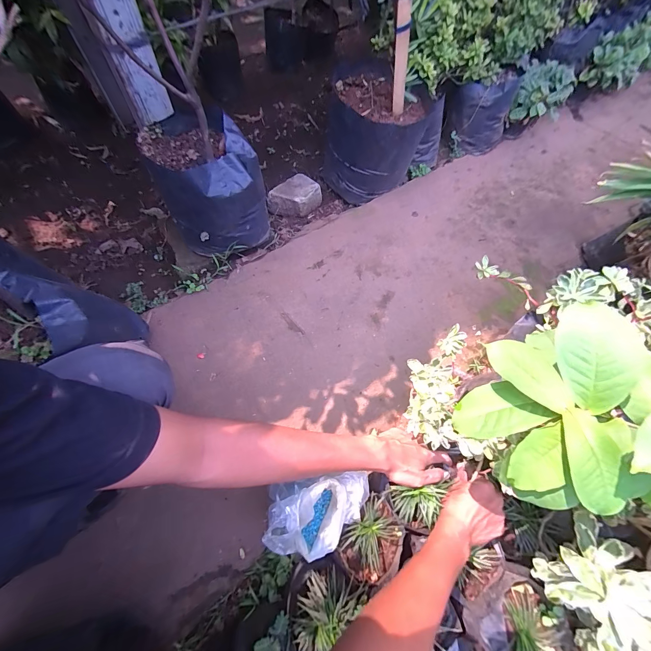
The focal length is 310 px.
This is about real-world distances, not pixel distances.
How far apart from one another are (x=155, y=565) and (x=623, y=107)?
1931 mm

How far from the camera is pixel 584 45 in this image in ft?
3.06

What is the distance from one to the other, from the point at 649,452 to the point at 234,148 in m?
0.75

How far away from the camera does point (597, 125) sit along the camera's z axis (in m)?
1.07

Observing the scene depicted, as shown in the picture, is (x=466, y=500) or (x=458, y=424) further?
(x=466, y=500)

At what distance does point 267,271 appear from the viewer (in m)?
0.76

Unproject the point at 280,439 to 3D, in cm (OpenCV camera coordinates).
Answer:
(-5.6, 14.2, 38.2)

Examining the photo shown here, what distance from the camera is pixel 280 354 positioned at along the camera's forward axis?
0.68 meters

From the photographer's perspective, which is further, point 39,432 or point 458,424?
point 458,424

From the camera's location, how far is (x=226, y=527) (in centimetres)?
53.3

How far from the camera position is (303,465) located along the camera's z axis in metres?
0.39

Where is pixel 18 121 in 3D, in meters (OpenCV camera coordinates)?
(-0.983, -0.653, 0.982)

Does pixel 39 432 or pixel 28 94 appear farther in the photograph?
pixel 28 94

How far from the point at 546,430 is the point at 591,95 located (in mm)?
1504

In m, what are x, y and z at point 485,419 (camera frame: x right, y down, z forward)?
(0.155, 0.091, 0.297)

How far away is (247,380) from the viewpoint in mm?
646

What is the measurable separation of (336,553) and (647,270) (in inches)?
32.74

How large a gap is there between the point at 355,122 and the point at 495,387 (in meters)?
0.69

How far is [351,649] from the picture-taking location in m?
0.28

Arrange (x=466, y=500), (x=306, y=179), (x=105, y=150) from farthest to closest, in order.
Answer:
(x=105, y=150) > (x=306, y=179) > (x=466, y=500)

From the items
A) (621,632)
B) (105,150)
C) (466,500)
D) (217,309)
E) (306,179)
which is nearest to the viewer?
(621,632)

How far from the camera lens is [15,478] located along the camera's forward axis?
22.6 cm

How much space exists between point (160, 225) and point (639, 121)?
1.64m
